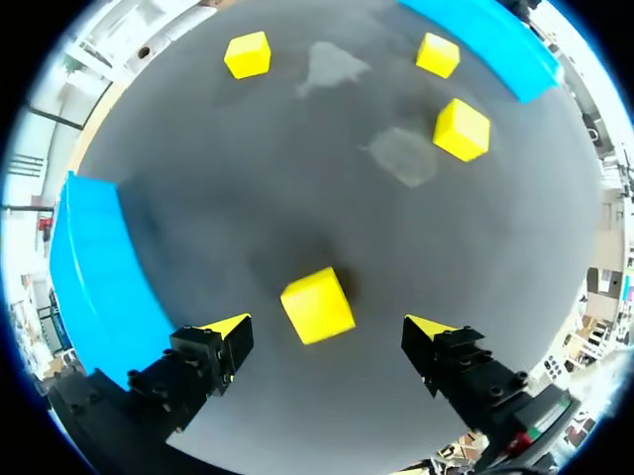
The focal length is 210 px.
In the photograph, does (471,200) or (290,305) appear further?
(471,200)

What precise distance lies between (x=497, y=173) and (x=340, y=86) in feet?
0.50

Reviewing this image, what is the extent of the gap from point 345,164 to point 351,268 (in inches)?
2.68

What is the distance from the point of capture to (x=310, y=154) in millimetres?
131

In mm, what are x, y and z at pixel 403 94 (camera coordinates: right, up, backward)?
(62, 118, -128)

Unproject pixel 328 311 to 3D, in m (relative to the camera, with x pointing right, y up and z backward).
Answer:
(0.001, -0.035, -0.103)

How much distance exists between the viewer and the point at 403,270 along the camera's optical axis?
0.13m

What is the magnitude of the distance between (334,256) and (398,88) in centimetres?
14.4

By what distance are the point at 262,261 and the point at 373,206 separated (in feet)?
0.27

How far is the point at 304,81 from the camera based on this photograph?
0.13 meters

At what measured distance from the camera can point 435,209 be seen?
0.13 meters

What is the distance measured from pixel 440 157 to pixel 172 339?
191 mm

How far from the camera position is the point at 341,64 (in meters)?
0.13

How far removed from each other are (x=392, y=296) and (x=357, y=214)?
60 mm

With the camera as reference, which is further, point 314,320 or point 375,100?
point 375,100

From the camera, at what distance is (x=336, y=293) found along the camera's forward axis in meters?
0.10

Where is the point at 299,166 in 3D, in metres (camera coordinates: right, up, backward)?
(-0.018, 0.050, -0.131)

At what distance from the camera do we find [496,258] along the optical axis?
13.1 centimetres

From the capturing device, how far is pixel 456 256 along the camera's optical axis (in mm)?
131

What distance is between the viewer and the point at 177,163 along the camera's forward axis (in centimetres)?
13.1
